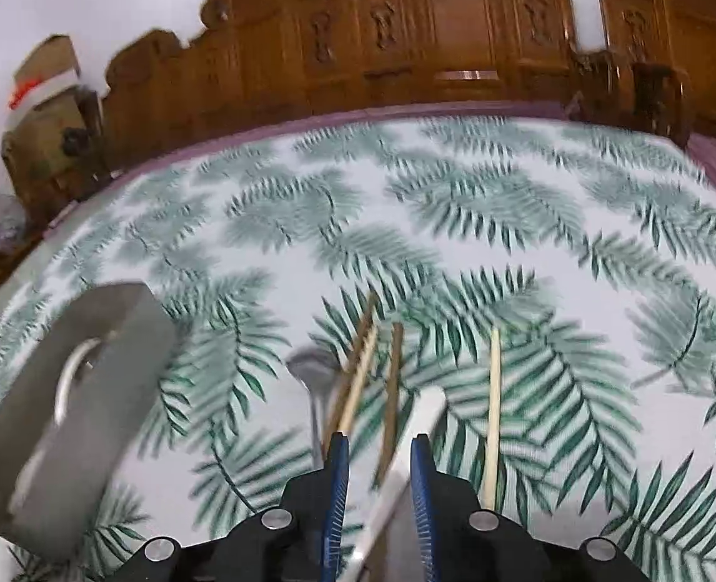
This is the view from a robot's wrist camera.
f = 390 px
The photo places the surface at (646,97) at a depth of 569 mm.
The surface at (105,236) appears at a camera distance of 554 mm.
The depth of the surface at (646,478) is 127 mm.
Looking at the surface at (106,330) and the surface at (62,431), the one further back is the surface at (106,330).
